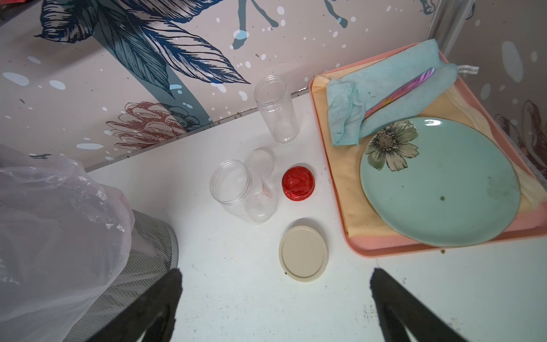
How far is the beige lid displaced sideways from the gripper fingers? right: 1.8 inches
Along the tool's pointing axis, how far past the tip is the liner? 4.1 inches
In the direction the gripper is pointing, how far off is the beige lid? 6.4 inches
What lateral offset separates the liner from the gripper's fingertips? left: 9.2 inches
